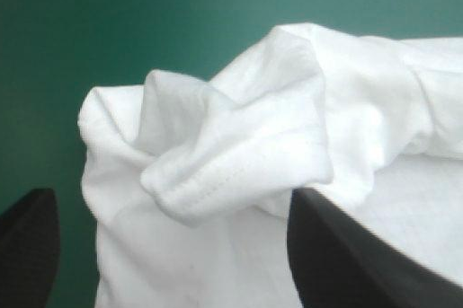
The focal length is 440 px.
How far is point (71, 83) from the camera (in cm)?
25.8
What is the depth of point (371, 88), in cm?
20.2
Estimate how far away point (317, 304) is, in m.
0.100
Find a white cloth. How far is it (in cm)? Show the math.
Pixel: (346, 118)
Opposite edges: (82, 181), (401, 181)
Size in the image = 401 - 82 = 319 px
True size ~ 15.4 cm
Depth = focal length * true size / size in the image = 440 * 15.4 / 319 = 21.2 cm
